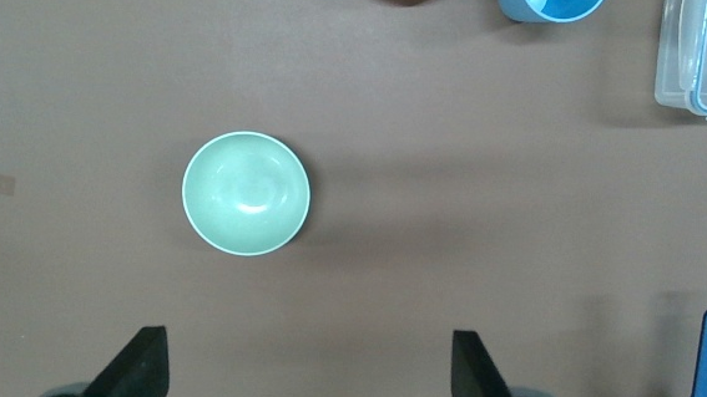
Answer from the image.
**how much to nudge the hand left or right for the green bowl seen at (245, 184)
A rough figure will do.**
Left 10 cm

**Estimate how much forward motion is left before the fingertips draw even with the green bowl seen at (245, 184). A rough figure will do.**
39 cm

